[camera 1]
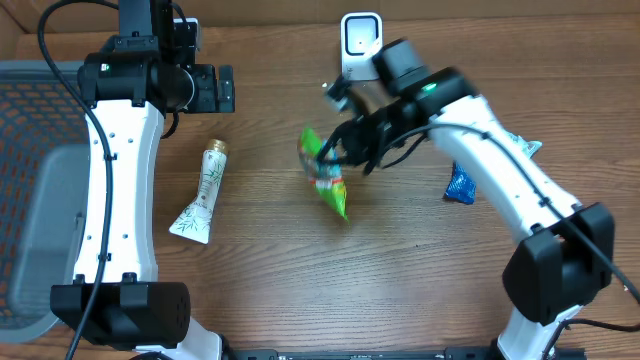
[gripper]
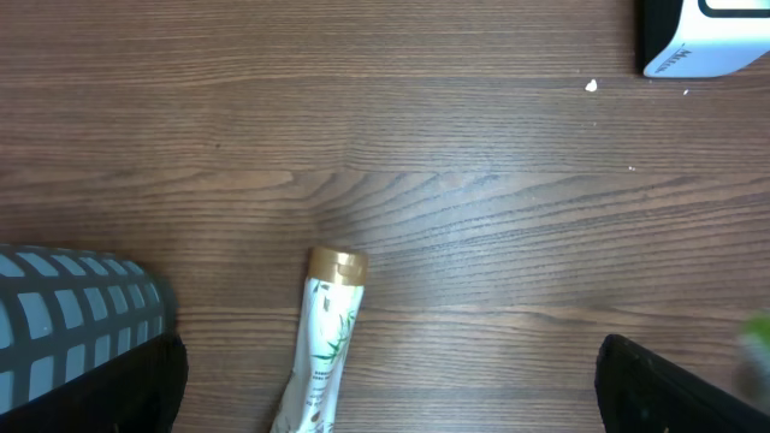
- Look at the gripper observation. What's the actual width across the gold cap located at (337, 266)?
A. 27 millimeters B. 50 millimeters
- A
